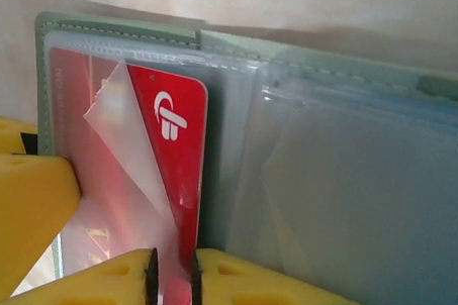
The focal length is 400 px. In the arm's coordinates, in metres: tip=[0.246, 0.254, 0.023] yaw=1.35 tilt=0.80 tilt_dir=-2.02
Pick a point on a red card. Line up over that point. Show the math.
Red card: pixel (177, 134)
Going straight down, the gripper lands at: (176, 267)
Offset right in the image ≈ 0.001 m
Offset up in the image ≈ 0.034 m
Image right, in the arm's axes = (cos(yaw), sin(yaw)) = (cos(1.35), sin(1.35)) = (0.219, 0.976)
Image up, in the arm's axes = (-sin(yaw), cos(yaw)) = (-0.976, 0.219)
Move = offset right × image right + offset up × image up = 0.001 × (0.219, 0.976) + 0.034 × (-0.976, 0.219) = (-0.033, 0.008) m
Target = tip + move = (0.246, 0.254) + (-0.033, 0.008) = (0.213, 0.262) m
Distance to move = √((-0.033)² + 0.008²) = 0.034 m
Lined up before the move (within 0.02 m)? 0.034 ≥ 0.02, so no
